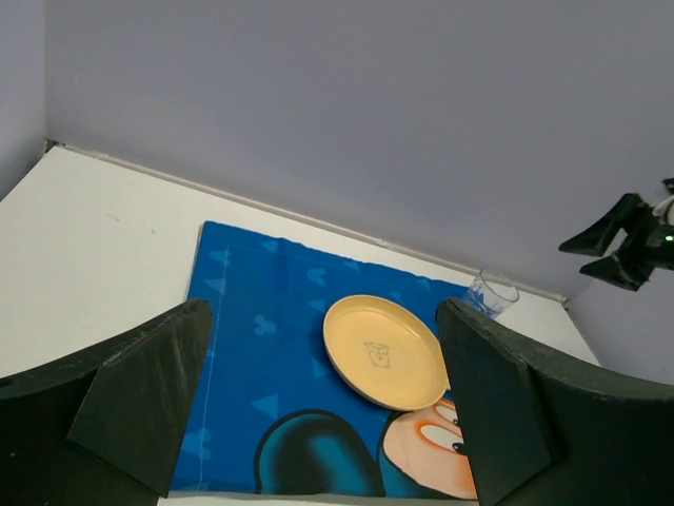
What is the true 3D distance from pixel 133,117 to pixel 320,474?
A) 331 mm
B) 598 mm
C) 1081 mm
D) 1952 mm
=> B
What's the range from the camera to pixel 133,117?
A) 660 mm
B) 301 mm
=> A
Now determine: pixel 496,467 or pixel 184,254, which is farther from the camera?
A) pixel 496,467
B) pixel 184,254
=> B
Give an estimate of the distance between pixel 402,47 and pixel 496,467.
A) 1386 mm
B) 441 mm
C) 946 mm
D) 646 mm
=> D
Could you estimate how far pixel 405,91 is from the camera?
A) 980 mm
B) 454 mm
C) 667 mm
=> C
Estimate the true distance between pixel 405,91 and pixel 184,254.
A) 431 mm
B) 690 mm
=> A
Need depth of pixel 90,356 from the camera.
A) 519 mm
B) 162 mm
C) 90 mm
D) 290 mm
=> C
From the camera's point of view, is pixel 320,474 more than 200 mm away?
A) No
B) Yes
=> B
